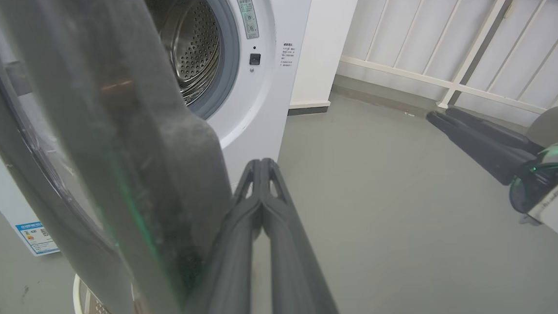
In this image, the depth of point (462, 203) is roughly 37.9 inches.
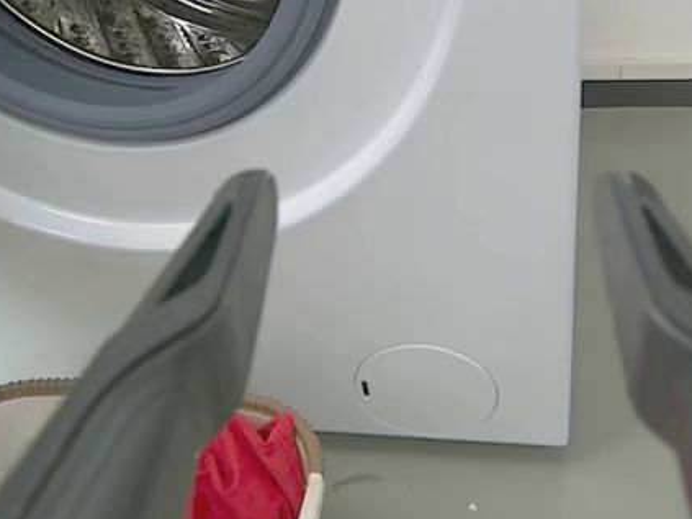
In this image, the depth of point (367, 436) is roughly 29.7 inches.
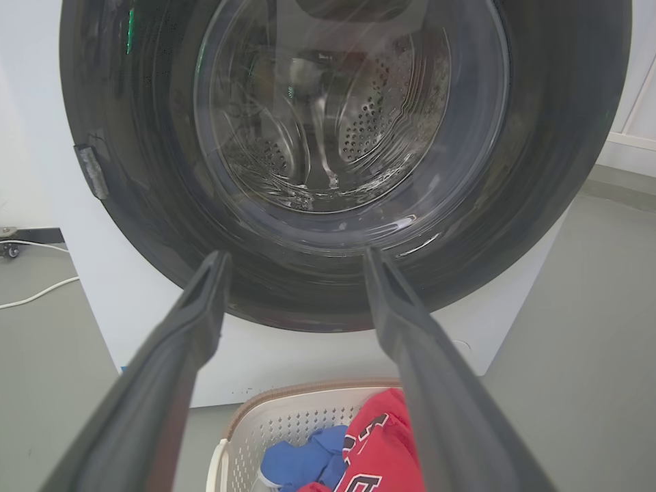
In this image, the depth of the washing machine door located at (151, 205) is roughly 12.2 inches.
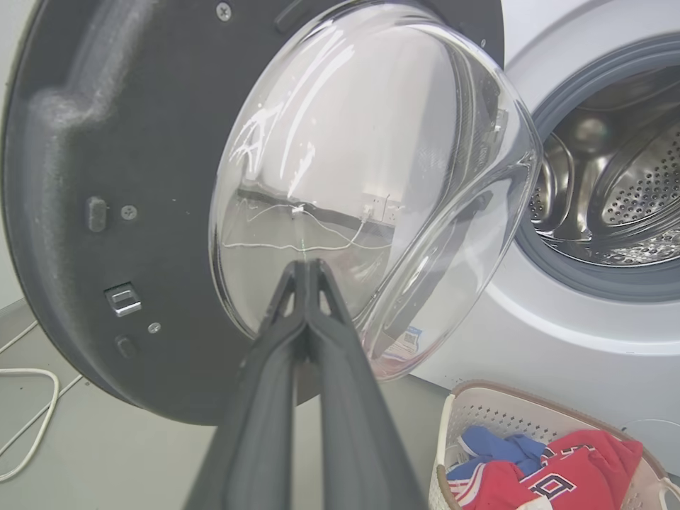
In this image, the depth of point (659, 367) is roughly 20.7 inches.
